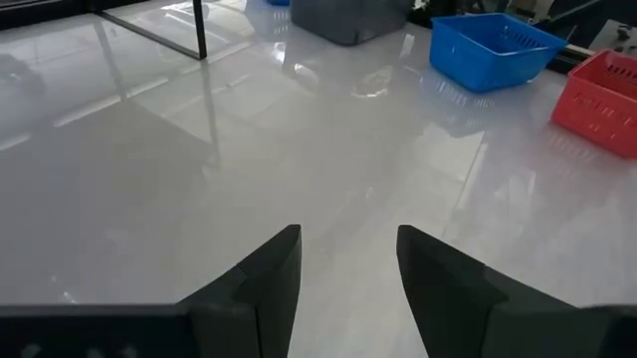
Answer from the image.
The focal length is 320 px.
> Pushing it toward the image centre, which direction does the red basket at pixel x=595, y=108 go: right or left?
Left.
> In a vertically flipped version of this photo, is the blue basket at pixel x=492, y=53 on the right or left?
Right.
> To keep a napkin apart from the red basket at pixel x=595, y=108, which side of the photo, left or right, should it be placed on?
Left.
